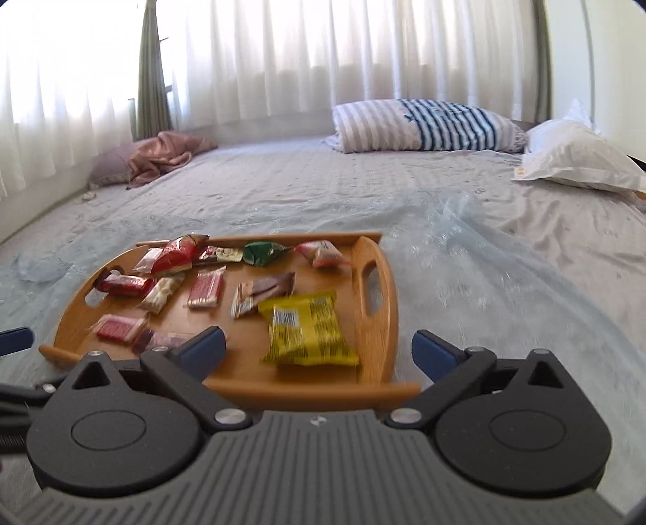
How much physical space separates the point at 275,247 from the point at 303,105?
4.555 feet

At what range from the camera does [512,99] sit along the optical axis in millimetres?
1291

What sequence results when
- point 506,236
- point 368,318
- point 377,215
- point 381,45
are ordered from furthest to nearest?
point 381,45 > point 377,215 > point 506,236 > point 368,318

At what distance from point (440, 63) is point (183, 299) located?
1665 mm

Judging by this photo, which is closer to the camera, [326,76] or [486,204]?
[486,204]

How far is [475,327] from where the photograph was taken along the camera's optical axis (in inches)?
9.76

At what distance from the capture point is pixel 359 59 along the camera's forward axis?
133.0 cm

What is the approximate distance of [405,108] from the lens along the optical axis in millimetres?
1147

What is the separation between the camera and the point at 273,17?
1236 millimetres

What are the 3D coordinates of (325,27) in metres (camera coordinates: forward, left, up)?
(1.249, -0.035, 1.220)

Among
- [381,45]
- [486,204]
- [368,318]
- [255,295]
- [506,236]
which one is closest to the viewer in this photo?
[368,318]

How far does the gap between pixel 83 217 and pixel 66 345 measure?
26.25 inches

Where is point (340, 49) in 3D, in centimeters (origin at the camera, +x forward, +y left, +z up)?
(131.0, -11.3, 110.0)

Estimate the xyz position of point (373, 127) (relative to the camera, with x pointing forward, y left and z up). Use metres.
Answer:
(1.061, -0.208, 0.498)

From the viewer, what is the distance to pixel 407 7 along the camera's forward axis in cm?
113.3

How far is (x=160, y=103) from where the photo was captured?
1.38 meters

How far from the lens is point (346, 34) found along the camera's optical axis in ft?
4.15

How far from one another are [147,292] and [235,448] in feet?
1.07

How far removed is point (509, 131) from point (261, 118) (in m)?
1.28

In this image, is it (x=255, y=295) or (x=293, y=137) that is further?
(x=293, y=137)

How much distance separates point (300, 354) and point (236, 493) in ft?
0.61

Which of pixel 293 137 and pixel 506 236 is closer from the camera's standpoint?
pixel 506 236

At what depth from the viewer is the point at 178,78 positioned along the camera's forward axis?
4.571 ft
